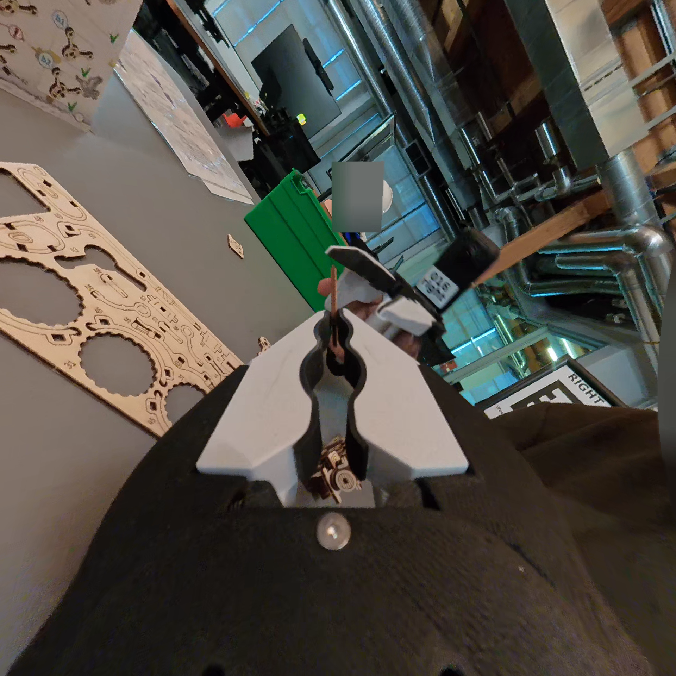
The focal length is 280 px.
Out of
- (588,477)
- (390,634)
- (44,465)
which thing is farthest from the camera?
(588,477)

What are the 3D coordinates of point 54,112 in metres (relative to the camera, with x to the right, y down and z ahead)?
(-0.182, -0.145, 0.182)

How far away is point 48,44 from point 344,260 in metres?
0.21

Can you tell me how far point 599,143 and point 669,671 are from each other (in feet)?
9.49

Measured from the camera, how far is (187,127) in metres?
0.42

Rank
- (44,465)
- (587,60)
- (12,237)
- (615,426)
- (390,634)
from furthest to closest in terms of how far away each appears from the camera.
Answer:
(587,60) > (615,426) > (12,237) > (44,465) > (390,634)

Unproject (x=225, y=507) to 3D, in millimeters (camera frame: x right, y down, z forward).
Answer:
(-23, 34, 57)

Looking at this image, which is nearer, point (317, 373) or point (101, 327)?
point (317, 373)

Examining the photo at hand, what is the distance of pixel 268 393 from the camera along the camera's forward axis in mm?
84

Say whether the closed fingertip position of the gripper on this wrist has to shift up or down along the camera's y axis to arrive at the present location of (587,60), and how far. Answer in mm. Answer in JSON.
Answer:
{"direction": "up", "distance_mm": 1802}

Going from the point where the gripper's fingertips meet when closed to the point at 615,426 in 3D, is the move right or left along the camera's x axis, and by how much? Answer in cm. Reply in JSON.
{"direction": "right", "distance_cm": 31.1}

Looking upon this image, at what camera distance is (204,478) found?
62 mm

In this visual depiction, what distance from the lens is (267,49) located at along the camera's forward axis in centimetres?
469.2

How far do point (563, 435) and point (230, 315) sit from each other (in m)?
0.41

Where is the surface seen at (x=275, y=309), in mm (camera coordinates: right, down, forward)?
(-76, -35, 345)

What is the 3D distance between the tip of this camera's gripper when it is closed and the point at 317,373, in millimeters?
55

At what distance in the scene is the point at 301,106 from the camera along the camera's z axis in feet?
16.00

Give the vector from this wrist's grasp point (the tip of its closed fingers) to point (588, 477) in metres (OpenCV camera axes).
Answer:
(0.252, 0.155, 0.133)

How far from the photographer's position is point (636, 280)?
2.18m

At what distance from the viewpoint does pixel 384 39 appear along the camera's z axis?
13.670ft

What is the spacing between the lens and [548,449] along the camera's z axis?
33.5cm

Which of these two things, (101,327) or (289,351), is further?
(101,327)

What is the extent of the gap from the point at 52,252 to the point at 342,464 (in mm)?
189

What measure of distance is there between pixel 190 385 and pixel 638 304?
3223 mm

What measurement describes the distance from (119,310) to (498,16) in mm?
4813

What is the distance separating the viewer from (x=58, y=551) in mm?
85

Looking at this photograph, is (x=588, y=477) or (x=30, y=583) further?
(x=588, y=477)
